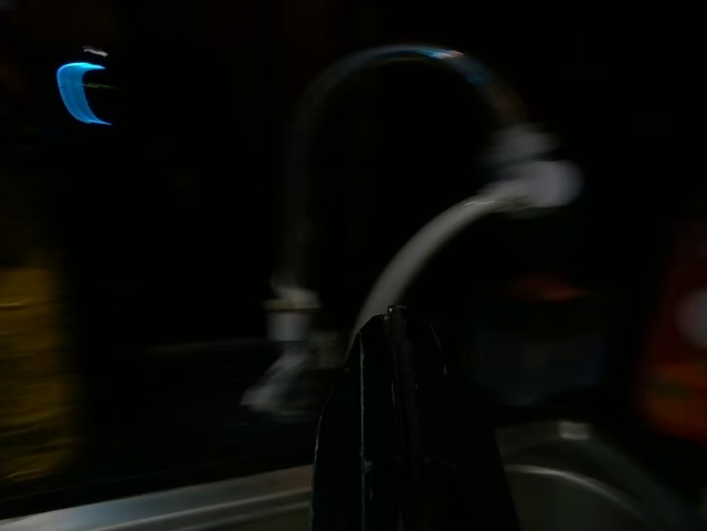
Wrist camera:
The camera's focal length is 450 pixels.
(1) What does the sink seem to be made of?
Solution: The sink seems to be made of metal, probably stainless steel.
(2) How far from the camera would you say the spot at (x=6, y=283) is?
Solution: 0.282 m
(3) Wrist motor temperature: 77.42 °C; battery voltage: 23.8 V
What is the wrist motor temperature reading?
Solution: The wrist motor temperature is 77.42 °C.
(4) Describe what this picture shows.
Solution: A tall curved faucet with a pale spout or hose stands by a sink in a dim scene, with a black gripper in front and blurry yellow and red objects at the sides.
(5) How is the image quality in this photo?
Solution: Very dark and blurry
